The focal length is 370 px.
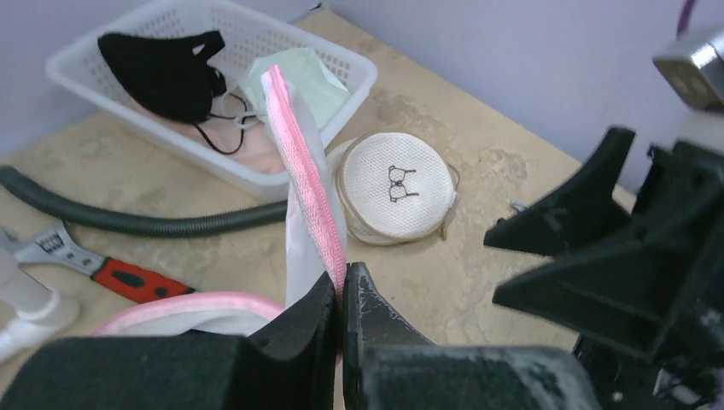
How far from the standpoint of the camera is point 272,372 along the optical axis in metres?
0.044

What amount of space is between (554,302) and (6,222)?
571 millimetres

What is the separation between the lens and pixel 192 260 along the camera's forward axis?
16.91 inches

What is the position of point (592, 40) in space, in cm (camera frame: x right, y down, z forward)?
(32.9, -24.5, 52.9)

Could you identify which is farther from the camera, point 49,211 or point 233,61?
point 233,61

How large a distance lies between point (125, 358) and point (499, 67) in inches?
27.96

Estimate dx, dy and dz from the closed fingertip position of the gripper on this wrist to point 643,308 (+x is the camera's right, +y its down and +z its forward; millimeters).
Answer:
(148, 26, 36)

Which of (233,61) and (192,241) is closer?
(192,241)

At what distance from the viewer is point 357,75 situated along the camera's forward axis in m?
0.525

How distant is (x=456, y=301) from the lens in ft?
1.466

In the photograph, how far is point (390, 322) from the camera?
88 mm

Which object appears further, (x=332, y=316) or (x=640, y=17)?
(x=640, y=17)

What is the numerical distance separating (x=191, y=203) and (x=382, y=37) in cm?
52.6

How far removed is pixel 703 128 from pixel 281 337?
244 millimetres

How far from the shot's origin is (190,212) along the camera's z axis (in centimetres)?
46.4

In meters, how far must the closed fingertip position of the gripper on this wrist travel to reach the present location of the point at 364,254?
0.319

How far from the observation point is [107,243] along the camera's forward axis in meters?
0.426

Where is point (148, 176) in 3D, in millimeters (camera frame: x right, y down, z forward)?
(-292, -43, 485)

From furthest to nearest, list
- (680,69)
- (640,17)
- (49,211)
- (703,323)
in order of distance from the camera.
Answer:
(640,17), (49,211), (680,69), (703,323)

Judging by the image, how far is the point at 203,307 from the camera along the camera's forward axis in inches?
15.20

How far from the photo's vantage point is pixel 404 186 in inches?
19.37

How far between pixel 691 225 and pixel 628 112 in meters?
0.491

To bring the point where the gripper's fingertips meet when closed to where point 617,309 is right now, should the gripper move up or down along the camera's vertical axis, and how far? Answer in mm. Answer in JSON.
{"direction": "down", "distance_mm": 29}

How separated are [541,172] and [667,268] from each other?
0.444 m

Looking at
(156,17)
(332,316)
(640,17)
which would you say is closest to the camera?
(332,316)

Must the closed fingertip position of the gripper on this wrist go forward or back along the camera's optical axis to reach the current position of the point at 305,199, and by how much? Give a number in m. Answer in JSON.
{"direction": "back", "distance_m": 0.022}

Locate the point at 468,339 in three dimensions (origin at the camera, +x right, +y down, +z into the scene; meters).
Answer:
(0.117, 0.151, 0.423)
